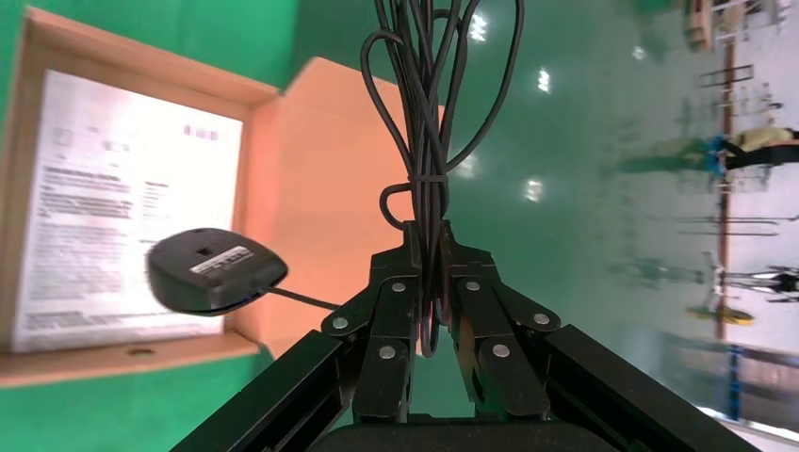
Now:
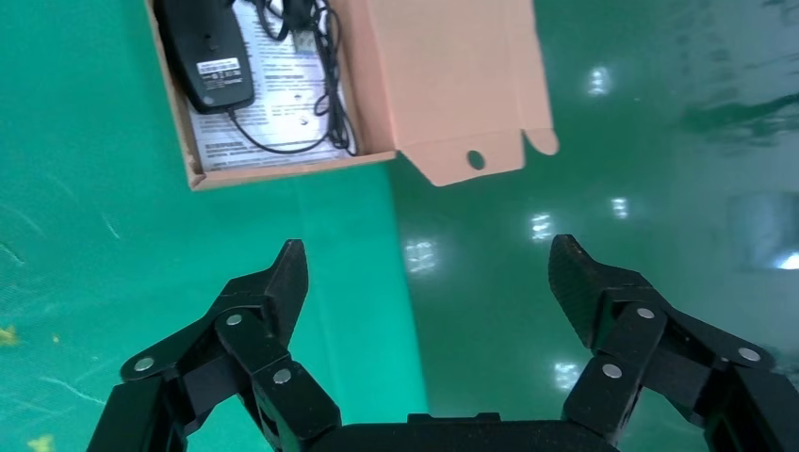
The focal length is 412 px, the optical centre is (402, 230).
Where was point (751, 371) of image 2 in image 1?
on the gripper
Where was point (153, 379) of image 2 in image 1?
on the gripper
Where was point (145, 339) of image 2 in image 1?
out of view
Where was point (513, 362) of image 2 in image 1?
out of view
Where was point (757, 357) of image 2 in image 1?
on the gripper
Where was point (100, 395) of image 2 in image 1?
out of view
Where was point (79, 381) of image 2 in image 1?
out of view
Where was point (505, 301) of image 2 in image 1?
out of view
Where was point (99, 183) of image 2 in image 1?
out of view
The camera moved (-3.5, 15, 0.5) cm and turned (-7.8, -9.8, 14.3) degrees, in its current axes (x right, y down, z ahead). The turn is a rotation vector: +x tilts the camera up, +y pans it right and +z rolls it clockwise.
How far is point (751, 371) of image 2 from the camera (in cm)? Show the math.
In image 1: it moves with the camera, so can't triangulate
Depth by eye ≈ 8.6 cm
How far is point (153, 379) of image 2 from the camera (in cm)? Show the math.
In image 1: it moves with the camera, so can't triangulate
Depth by eye ≈ 8.5 cm
